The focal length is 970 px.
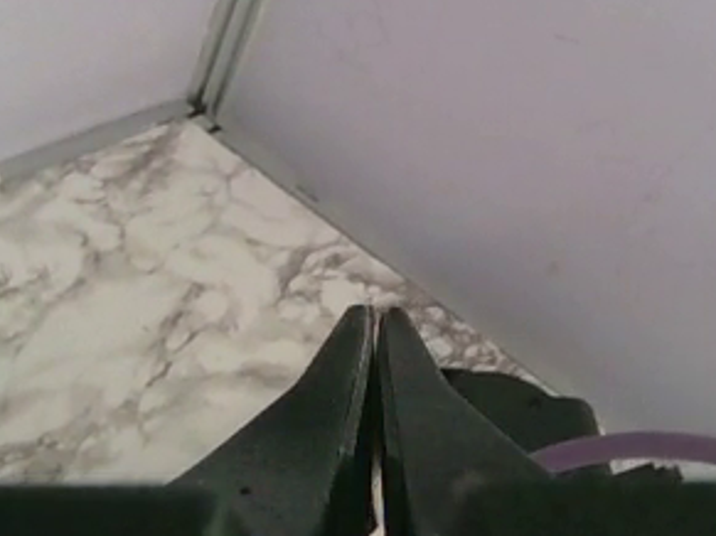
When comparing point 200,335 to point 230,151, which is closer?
point 200,335

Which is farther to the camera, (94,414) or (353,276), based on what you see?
(353,276)

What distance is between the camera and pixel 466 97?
2.996ft

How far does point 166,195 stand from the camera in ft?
2.909

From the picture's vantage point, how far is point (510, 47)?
0.871m

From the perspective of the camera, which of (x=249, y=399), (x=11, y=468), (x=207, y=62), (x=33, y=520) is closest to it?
(x=33, y=520)

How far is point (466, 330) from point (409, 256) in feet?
0.438

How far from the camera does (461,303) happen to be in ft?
3.251

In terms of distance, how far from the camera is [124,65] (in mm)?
933

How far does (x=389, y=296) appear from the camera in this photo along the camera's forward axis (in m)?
0.902

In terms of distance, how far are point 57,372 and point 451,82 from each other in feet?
1.477

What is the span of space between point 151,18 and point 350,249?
29.4 centimetres

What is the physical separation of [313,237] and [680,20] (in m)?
0.383

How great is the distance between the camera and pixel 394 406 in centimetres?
10.3

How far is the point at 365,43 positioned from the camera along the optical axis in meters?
0.948

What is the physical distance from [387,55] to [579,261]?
27.4 cm

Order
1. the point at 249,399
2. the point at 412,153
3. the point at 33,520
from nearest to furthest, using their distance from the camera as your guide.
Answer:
the point at 33,520 < the point at 249,399 < the point at 412,153

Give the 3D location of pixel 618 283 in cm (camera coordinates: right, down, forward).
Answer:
(24.6, 1.4, 90.6)

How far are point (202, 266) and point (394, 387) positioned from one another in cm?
73.7

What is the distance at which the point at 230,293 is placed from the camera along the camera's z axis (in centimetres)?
82.0

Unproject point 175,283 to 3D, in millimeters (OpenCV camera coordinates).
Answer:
(-150, 12, 806)

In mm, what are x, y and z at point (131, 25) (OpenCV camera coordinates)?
(-213, -229, 900)

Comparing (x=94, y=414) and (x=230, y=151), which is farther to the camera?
(x=230, y=151)
